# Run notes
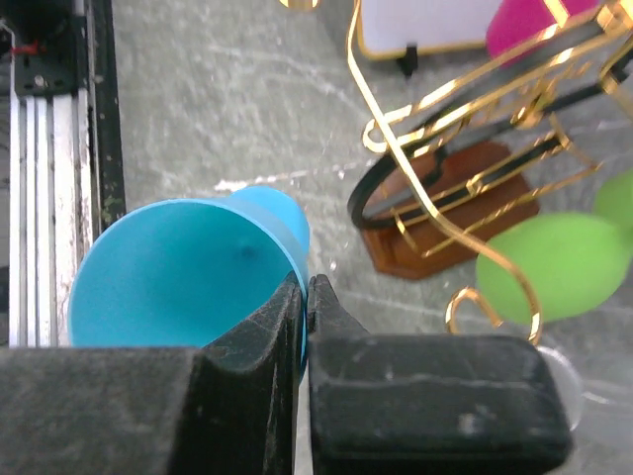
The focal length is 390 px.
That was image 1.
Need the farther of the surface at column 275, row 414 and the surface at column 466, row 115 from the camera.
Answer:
Looks like the surface at column 466, row 115.
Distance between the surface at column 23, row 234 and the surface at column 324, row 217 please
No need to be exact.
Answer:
Roughly 339 mm.
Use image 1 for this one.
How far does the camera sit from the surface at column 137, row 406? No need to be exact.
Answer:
I'd say 31 mm.
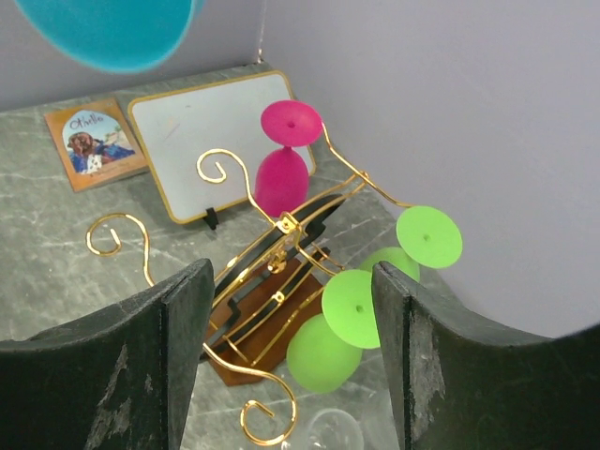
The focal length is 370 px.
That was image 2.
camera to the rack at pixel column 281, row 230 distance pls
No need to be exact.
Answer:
Approximately 338 mm.
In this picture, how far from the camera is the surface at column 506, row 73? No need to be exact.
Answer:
475 mm or so.
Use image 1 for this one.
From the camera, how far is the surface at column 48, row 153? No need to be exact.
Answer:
Roughly 456 mm.
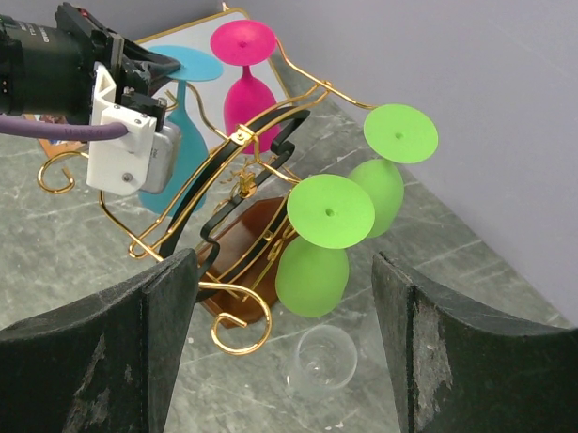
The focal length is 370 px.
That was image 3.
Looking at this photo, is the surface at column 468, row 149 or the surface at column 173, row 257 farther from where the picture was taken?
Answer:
The more distant is the surface at column 468, row 149.
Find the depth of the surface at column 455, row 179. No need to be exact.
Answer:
That's 619 mm.
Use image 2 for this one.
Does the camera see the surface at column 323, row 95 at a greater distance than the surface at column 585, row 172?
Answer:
Yes.
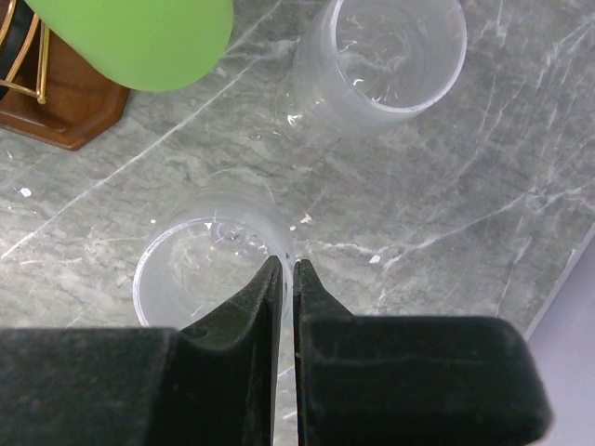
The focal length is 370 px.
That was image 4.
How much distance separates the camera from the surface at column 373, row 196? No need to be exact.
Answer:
It's 338 mm away.
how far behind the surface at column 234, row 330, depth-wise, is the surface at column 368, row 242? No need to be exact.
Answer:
267 mm behind.
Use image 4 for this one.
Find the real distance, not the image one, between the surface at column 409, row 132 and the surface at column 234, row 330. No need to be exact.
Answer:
The distance is about 300 mm.
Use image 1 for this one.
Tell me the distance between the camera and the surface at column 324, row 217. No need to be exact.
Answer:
456 mm or so.
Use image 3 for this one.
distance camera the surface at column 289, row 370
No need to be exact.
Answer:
I'd say 505 mm.
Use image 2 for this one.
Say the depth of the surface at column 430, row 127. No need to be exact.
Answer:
The camera is 605 mm from the surface at column 430, row 127.
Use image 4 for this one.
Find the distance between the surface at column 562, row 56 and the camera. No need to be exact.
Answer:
Depth: 352 mm.
